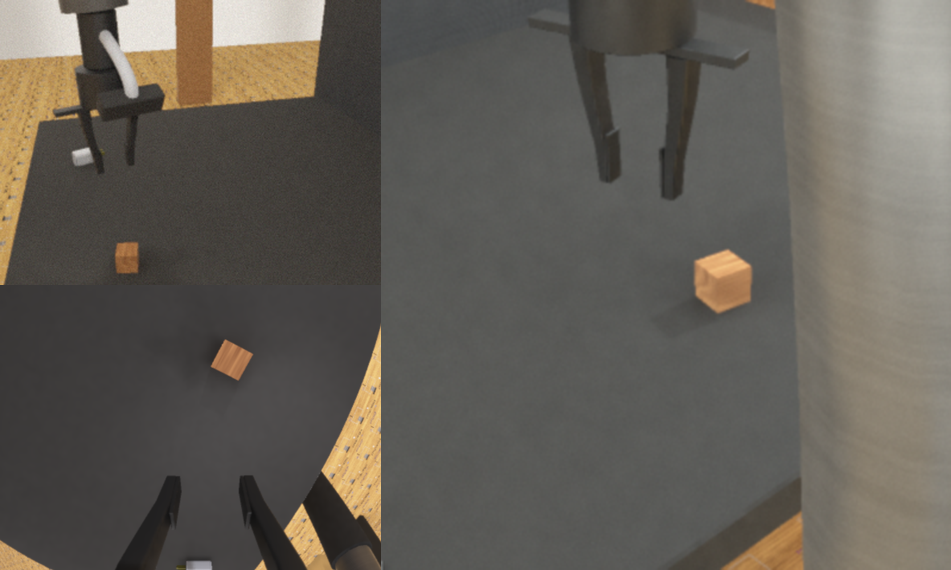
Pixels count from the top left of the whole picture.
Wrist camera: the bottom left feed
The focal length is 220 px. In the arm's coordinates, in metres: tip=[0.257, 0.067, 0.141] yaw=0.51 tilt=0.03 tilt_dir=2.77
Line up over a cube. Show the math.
Cube: pixel (231, 360)
Going straight down, the gripper lands at: (211, 423)
Offset right in the picture ≈ 0.017 m
Offset up in the picture ≈ 0.065 m
Picture right, in the arm's axes = (cos(yaw), sin(yaw)) = (cos(0.51), sin(0.51)) = (0.873, 0.488)
Picture up, in the arm's axes = (-sin(yaw), cos(yaw)) = (-0.488, 0.873)
Move = offset right × picture right + offset up × picture up = 0.017 × (0.873, 0.488) + 0.065 × (-0.488, 0.873) = (-0.017, 0.065) m
New position = tip + move = (0.257, 0.067) + (-0.017, 0.065) = (0.240, 0.132) m
Length of the move = √((-0.017)² + 0.065²) = 0.067 m
Lined up before moving (within 0.02 m)? 0.067 ≥ 0.02, so no
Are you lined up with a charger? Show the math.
Charger: pixel (196, 569)
Going straight down, the gripper lands at: (211, 423)
Offset right in the picture ≈ -0.025 m
Offset up in the picture ≈ -0.230 m
Picture right, in the arm's axes = (cos(yaw), sin(yaw)) = (cos(0.51), sin(0.51)) = (0.873, 0.488)
Picture up, in the arm's axes = (-sin(yaw), cos(yaw)) = (-0.488, 0.873)
Move = offset right × picture right + offset up × picture up = -0.025 × (0.873, 0.488) + (-0.230) × (-0.488, 0.873) = (0.090, -0.213) m
New position = tip + move = (0.257, 0.067) + (0.090, -0.213) = (0.347, -0.146) m
Length of the move = √(0.090² + (-0.213)²) = 0.231 m
Lined up (within 0.02 m)? 0.231 ≥ 0.02, so no
